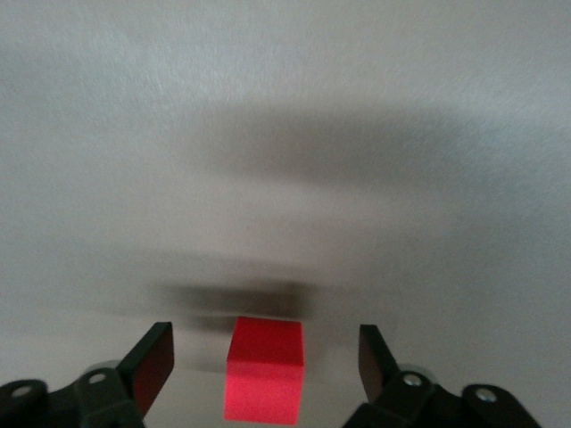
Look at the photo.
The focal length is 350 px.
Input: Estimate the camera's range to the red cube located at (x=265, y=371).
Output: Approx. 5.7 inches.
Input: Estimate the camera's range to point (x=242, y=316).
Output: Approx. 6.9 inches.
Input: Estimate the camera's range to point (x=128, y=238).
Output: Approx. 6.5 inches.
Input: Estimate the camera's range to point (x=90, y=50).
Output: Approx. 5.6 inches.
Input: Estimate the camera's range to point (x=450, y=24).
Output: Approx. 5.4 inches.
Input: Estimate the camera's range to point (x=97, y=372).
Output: Approx. 4.4 inches.
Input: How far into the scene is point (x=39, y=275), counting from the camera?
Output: Approx. 6.8 inches.
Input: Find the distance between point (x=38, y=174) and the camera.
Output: Approx. 6.2 inches.
